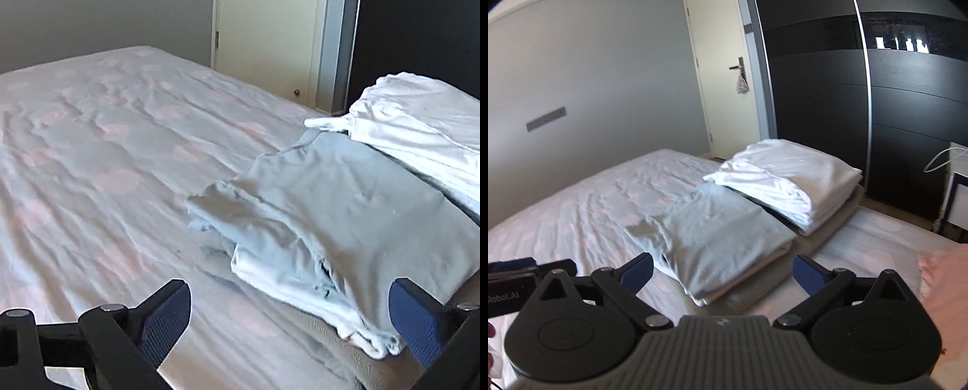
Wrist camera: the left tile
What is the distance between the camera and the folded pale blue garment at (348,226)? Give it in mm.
roughly 410 mm
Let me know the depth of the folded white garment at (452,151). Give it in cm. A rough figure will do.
roughly 48 cm
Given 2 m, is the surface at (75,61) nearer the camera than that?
yes
